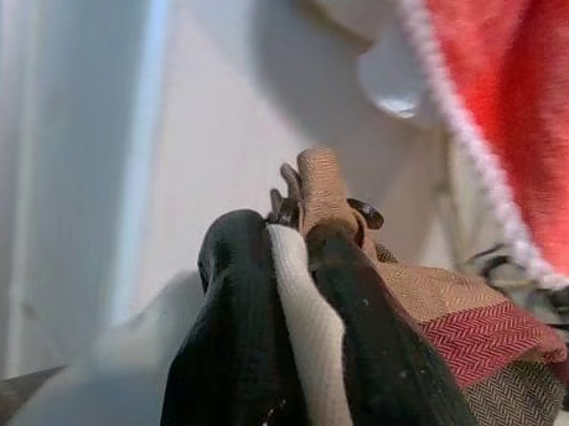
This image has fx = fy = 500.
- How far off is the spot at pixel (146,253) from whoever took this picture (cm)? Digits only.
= 23.5
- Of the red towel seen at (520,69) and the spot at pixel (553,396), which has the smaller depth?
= spot at pixel (553,396)
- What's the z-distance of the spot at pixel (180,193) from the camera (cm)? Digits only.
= 23.8
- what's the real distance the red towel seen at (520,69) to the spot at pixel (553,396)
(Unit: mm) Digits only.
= 171
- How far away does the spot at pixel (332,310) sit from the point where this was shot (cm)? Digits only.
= 6.5
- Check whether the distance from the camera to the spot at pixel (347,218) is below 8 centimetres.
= No.
